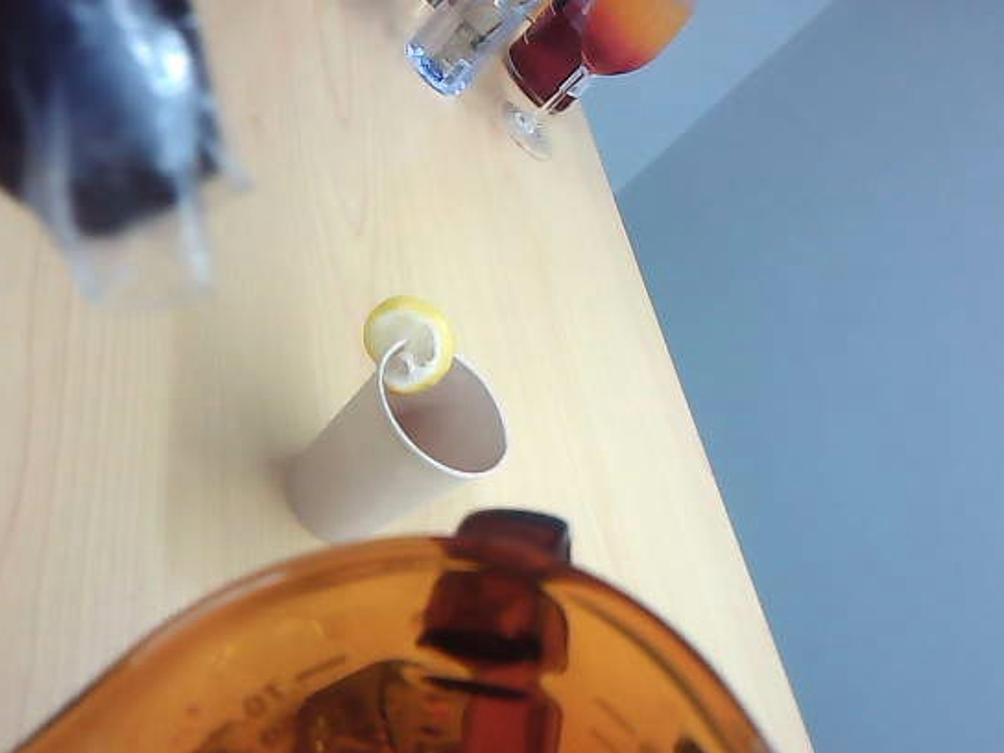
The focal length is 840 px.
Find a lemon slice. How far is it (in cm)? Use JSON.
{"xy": [405, 318], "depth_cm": 37.8}
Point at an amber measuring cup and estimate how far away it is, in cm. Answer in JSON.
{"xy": [397, 711], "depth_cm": 8.3}
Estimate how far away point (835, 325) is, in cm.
190.9
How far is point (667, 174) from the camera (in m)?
2.47
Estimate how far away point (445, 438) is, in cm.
41.9
